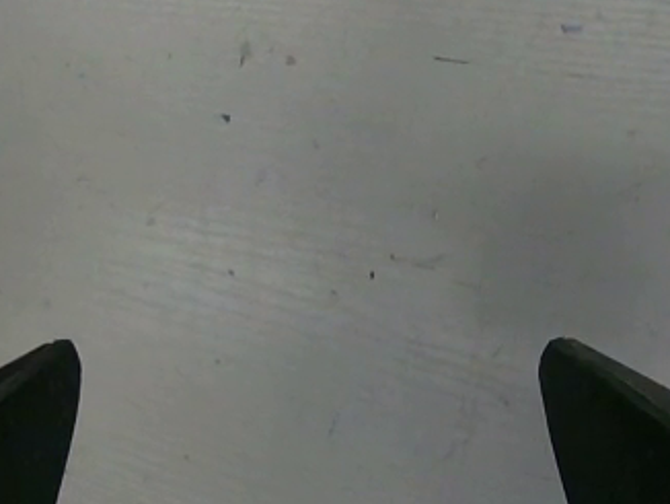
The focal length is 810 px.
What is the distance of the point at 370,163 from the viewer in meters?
0.236

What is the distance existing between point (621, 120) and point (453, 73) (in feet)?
0.153

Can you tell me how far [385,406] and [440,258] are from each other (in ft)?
0.160

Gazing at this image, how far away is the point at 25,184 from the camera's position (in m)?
0.275

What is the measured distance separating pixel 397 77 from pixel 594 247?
7.2cm

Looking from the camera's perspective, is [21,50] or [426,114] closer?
[426,114]

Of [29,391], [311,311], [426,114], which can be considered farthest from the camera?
[311,311]

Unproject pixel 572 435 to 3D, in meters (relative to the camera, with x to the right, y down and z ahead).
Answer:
(0.039, 0.030, 0.135)

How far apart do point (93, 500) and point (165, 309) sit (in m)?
0.078

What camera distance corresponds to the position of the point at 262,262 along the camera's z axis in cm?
25.2

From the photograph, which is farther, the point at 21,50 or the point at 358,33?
the point at 21,50

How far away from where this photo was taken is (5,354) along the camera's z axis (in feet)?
0.948

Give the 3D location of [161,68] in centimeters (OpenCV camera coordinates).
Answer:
(-5.5, -5.8, 25.2)

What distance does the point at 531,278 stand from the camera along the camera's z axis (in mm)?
227

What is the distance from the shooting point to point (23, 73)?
268mm

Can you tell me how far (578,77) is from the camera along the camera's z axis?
21.5 centimetres

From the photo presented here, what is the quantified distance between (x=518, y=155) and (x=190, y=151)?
101mm

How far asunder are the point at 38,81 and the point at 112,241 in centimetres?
6.0

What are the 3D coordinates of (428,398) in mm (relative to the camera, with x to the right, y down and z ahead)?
(28, 43, 242)

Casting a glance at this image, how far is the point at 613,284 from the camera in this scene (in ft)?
0.724

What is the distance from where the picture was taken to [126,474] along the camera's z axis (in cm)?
28.0

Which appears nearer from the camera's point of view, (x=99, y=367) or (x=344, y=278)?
(x=344, y=278)

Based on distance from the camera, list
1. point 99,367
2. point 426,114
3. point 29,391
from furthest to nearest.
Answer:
1. point 99,367
2. point 426,114
3. point 29,391
